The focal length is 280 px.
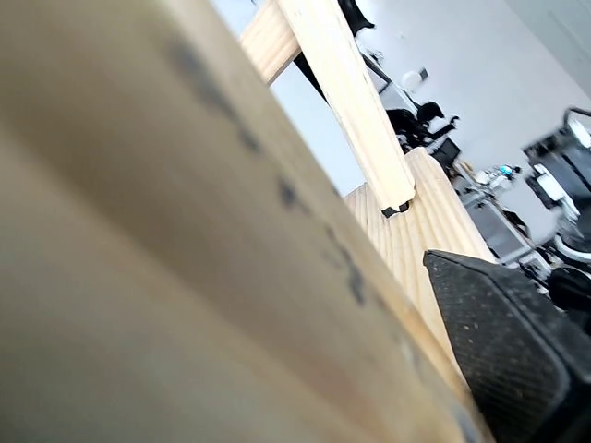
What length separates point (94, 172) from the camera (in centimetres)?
3.3

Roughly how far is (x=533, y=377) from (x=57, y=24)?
79 millimetres

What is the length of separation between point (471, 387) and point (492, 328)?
0.02 metres

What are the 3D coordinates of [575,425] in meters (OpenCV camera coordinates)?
(0.038, 0.026, 0.038)

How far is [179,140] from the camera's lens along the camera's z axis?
0.04 metres

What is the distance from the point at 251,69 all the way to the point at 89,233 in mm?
47

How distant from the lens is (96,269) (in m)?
0.03

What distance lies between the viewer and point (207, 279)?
0.04 m

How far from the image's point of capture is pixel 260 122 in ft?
0.17

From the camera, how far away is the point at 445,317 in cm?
8.9

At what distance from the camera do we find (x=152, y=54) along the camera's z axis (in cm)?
3.4

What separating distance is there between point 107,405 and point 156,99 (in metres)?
0.04

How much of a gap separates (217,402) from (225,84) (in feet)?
0.15

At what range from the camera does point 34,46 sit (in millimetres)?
30

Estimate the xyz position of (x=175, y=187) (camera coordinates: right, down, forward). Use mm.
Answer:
(-16, -7, 36)

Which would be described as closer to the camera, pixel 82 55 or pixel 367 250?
pixel 82 55

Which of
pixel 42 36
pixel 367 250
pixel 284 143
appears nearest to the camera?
pixel 42 36

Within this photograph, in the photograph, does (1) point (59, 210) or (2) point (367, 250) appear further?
(2) point (367, 250)

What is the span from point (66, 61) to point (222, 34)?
3.0 cm

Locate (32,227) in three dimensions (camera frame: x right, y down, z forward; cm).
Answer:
(-3.0, -0.1, 3.1)

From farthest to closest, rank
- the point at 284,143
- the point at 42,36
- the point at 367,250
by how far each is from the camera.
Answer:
the point at 367,250 > the point at 284,143 > the point at 42,36

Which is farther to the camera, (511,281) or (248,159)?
(511,281)

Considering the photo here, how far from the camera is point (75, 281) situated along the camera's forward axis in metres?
0.03
